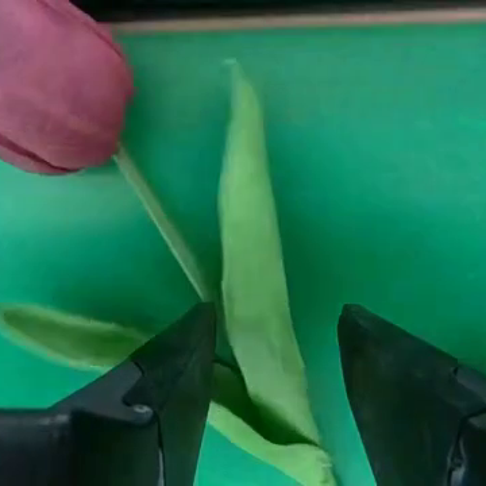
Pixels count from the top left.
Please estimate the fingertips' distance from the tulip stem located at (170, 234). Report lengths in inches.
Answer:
1.3 in
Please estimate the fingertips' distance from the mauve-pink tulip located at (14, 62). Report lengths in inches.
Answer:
3.1 in
